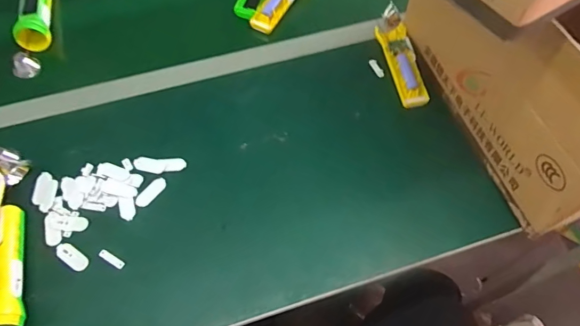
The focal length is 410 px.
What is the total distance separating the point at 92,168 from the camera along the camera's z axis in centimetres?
61.6

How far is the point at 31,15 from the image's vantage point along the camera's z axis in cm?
74.7

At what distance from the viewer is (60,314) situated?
52.1cm

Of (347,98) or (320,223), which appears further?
(347,98)

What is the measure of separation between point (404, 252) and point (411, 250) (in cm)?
1.0

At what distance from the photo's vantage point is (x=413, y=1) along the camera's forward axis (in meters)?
0.687

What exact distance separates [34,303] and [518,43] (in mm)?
670

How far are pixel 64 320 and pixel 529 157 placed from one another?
0.621 meters

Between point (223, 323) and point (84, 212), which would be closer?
point (223, 323)

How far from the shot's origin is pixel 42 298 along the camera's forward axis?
0.533m

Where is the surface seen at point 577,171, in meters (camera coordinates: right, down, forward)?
(0.317, 0.009, 0.439)

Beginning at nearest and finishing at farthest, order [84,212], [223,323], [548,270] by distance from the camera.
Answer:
[223,323] → [84,212] → [548,270]

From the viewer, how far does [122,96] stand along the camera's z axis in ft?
2.256

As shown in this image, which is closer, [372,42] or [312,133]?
[312,133]

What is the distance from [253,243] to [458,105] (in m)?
0.378

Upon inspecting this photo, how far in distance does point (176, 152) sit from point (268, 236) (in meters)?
0.190

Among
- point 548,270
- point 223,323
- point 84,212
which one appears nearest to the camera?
point 223,323

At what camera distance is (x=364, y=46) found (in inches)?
28.70

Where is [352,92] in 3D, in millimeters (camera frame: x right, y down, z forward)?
(104, -117, 678)

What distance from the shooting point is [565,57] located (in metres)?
0.402

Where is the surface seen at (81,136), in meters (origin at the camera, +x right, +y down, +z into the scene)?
(-0.324, -0.041, 0.650)

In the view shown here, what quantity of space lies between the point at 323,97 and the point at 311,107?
0.029m

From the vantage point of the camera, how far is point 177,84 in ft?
2.248
